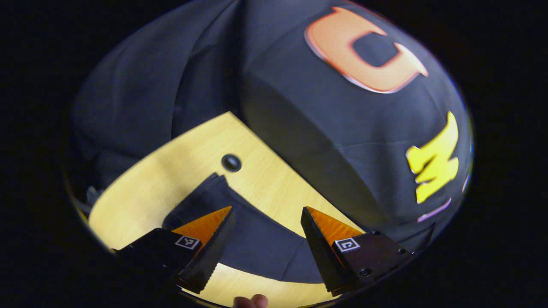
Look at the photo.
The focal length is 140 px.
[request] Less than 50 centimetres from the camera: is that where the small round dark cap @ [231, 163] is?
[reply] yes
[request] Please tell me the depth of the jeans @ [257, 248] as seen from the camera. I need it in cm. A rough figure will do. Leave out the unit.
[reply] 23
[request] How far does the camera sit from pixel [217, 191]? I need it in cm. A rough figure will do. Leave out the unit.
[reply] 25
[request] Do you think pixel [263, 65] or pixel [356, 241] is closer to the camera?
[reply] pixel [356, 241]
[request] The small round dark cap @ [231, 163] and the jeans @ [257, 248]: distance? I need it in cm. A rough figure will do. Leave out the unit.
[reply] 23
